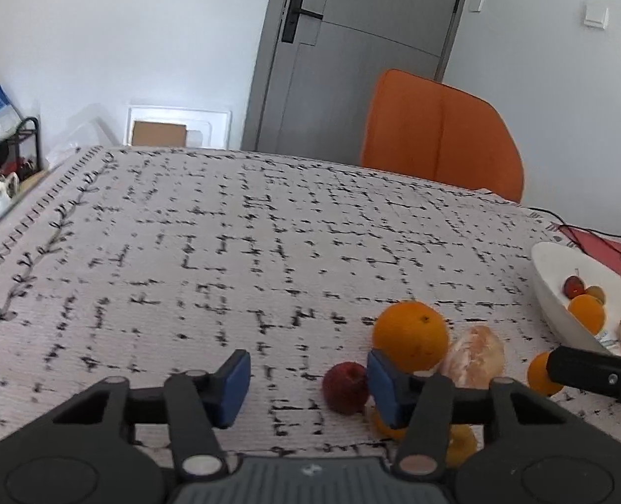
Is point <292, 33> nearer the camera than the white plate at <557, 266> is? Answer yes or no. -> No
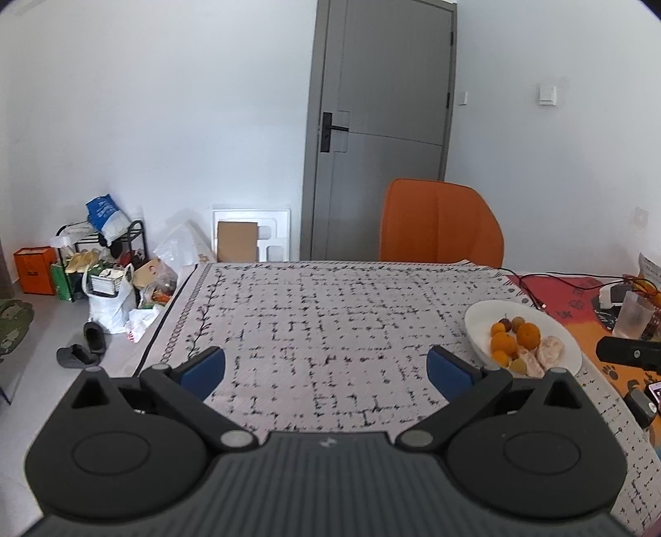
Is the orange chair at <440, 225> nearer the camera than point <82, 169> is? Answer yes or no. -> Yes
